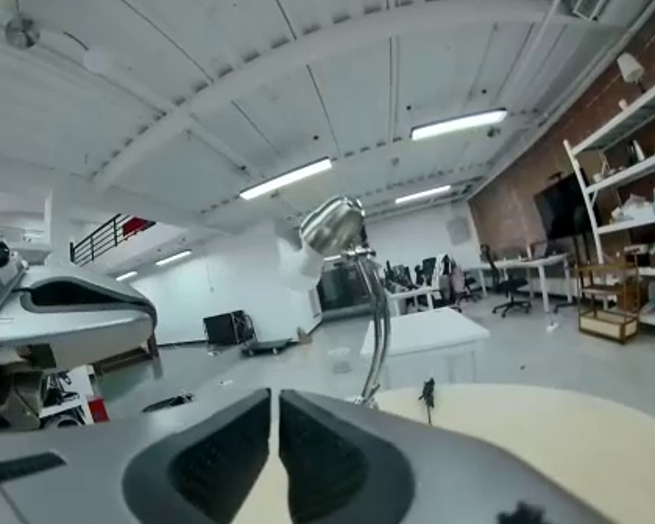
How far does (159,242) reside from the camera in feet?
14.019

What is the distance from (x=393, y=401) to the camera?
0.649 meters

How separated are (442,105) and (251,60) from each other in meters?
2.522

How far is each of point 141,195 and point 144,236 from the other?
81.99 inches

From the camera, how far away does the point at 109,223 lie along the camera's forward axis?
16.354 ft

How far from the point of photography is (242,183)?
3.632 metres

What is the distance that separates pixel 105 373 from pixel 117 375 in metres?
0.402

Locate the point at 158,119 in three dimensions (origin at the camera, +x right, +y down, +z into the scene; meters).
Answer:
(-1.586, -1.462, 1.751)

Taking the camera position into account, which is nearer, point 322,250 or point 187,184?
point 322,250

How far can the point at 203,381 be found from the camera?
3054 millimetres

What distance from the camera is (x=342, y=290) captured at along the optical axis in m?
5.974

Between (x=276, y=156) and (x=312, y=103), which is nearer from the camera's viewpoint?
(x=312, y=103)

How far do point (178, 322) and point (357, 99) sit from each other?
591.7cm

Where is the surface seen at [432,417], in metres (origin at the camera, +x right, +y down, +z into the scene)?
(0.288, 0.391, 0.530)

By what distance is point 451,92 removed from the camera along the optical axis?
2577mm

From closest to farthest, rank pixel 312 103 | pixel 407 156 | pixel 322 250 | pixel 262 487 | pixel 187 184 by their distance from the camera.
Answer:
pixel 322 250 → pixel 262 487 → pixel 312 103 → pixel 187 184 → pixel 407 156

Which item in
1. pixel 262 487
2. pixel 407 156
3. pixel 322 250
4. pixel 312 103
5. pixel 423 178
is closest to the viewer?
pixel 322 250

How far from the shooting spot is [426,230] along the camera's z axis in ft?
19.178

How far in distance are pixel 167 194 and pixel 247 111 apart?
2.019m

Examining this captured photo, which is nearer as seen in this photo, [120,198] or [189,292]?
[120,198]

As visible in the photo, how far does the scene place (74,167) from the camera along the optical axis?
1.666 meters

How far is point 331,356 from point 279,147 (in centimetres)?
292.3

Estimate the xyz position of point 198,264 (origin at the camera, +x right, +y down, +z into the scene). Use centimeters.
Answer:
(-303.9, 2.9, 502.7)
